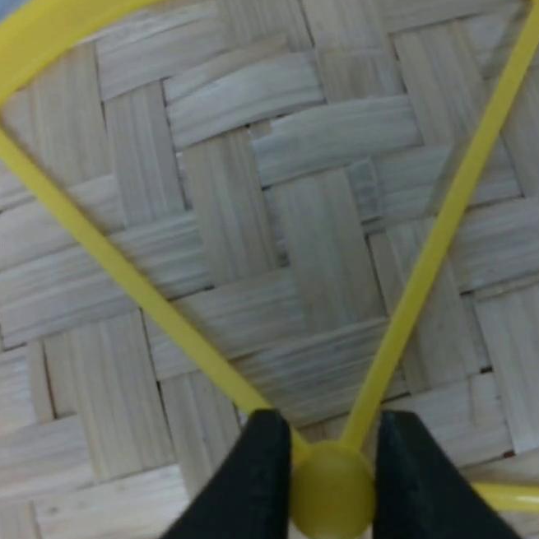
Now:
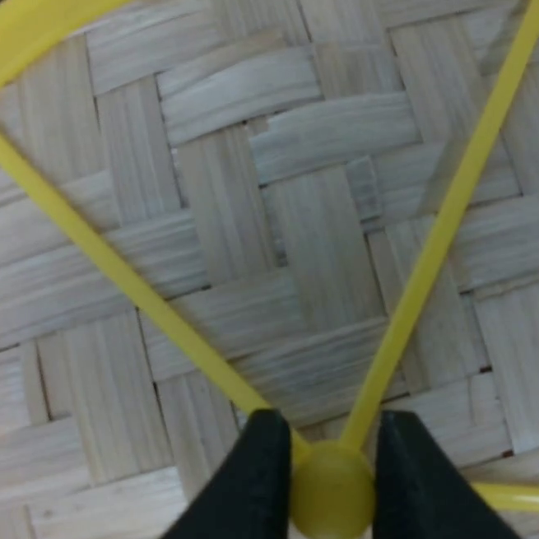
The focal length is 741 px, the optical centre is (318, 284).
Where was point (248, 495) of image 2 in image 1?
on the gripper
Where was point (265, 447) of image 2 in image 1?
on the gripper
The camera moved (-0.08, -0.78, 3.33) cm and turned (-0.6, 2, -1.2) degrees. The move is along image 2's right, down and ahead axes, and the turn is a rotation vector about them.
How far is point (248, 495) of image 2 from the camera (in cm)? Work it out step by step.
In image 1: it moves with the camera, so can't triangulate
Estimated depth: about 8.8 cm
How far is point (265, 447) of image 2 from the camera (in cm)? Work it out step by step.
In image 1: it moves with the camera, so can't triangulate
Estimated depth: about 10.1 cm
